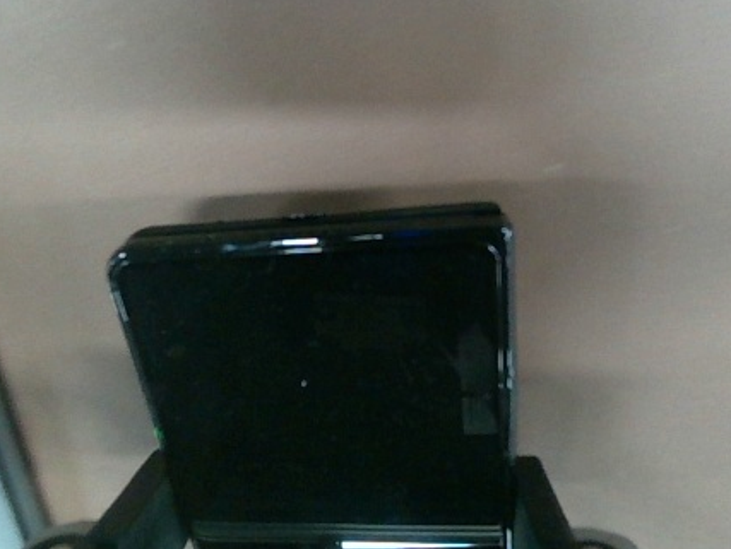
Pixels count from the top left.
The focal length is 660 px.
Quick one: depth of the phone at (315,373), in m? 0.126 m.
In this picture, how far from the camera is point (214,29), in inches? 5.0 in.
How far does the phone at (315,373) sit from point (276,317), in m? 0.014 m.
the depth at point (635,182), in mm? 131 mm.
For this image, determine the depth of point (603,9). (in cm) 11.7 cm.
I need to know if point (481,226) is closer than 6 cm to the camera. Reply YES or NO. NO.
